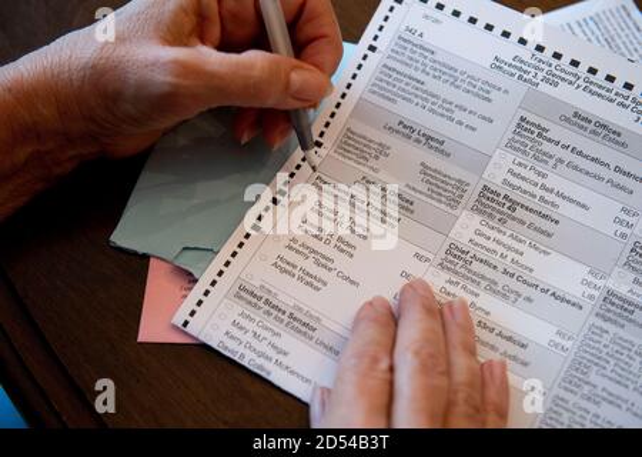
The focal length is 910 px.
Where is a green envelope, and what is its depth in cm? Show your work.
Position in the image: (199, 189)
Opposite edges: (136, 252), (347, 43)
Span in pixels = sqrt((347 - 136)^2 + (252 - 43)^2) = 297 px
Physical span: about 15.8 cm
Distance from the camera = focal length * physical span / span in pixels = 910 * 15.8 / 297 = 48.4 cm
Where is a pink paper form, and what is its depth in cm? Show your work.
Position in the image: (164, 303)
Opposite edges: (159, 342), (169, 263)
Span in pixels = sqrt((169 - 159)^2 + (342 - 263)^2) = 80 px
Physical span: about 4.0 cm
Distance from the camera = focal length * physical span / span in pixels = 910 * 4.0 / 80 = 45.5 cm
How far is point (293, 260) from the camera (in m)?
0.468
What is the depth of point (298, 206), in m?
0.477
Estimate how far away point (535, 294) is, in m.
0.453
